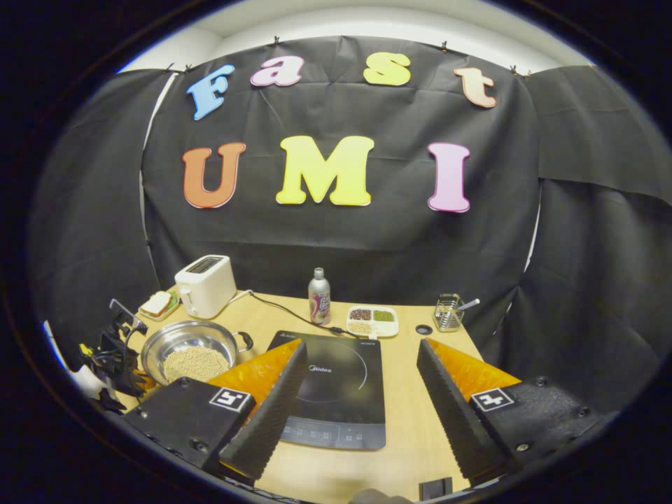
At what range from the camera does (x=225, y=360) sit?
454 mm

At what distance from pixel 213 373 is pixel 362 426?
0.365 metres

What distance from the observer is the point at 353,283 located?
35.86 inches

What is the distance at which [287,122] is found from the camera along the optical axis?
0.780 metres

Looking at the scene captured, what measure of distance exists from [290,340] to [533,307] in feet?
3.119

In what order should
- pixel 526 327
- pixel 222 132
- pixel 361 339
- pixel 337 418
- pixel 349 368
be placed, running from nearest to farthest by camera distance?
1. pixel 337 418
2. pixel 349 368
3. pixel 361 339
4. pixel 526 327
5. pixel 222 132

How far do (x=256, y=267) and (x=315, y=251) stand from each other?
11.06 inches

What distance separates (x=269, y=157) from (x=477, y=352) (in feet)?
3.487

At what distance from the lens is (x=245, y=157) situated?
2.687 ft

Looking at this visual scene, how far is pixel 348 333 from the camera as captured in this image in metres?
0.611

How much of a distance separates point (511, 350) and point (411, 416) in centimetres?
78.0

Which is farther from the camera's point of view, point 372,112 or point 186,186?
point 186,186

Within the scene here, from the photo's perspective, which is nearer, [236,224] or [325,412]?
[325,412]

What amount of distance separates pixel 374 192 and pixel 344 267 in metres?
0.352

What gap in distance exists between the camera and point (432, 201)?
0.771m

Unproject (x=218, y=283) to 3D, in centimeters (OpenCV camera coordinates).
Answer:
(-41.3, 12.1, 70.5)

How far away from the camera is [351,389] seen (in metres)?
0.361

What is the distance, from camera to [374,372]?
0.411 metres

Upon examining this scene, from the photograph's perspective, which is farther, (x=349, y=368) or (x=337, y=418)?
(x=349, y=368)

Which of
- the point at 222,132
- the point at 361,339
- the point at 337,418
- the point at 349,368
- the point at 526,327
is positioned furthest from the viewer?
the point at 222,132

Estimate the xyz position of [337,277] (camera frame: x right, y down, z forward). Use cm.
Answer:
(0.6, 11.7, 91.2)

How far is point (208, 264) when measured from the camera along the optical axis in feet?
2.370

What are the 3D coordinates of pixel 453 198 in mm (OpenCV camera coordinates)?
(439, -236, 752)
